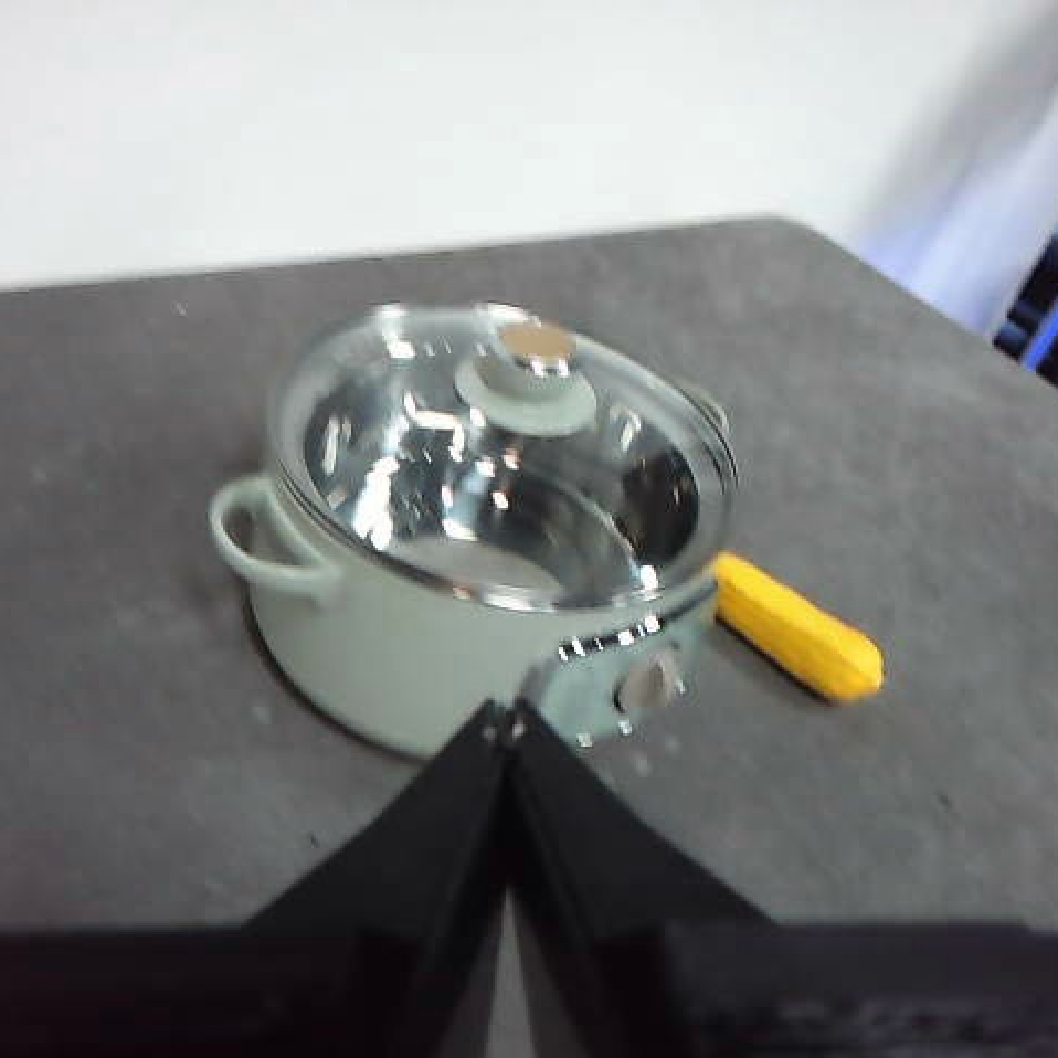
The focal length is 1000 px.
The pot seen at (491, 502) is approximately 22.3 centimetres in width.
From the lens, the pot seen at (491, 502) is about 62.1 centimetres away.
